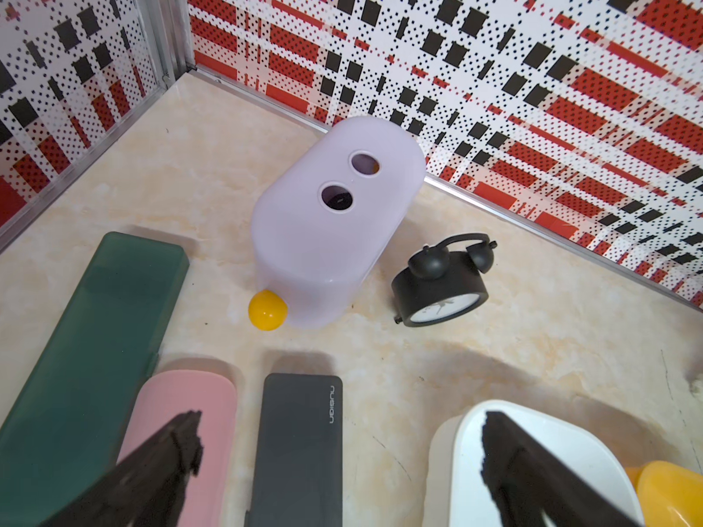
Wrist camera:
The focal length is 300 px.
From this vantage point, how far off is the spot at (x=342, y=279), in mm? Approximately 213 mm.
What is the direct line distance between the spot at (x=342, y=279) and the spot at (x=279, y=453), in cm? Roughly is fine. ~14 cm
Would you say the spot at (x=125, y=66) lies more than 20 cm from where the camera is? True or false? True.
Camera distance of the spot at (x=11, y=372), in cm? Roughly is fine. 22 cm, roughly.
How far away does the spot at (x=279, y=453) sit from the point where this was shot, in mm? The depth is 228 mm.
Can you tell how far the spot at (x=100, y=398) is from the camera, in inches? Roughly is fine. It's roughly 8 in from the lens.
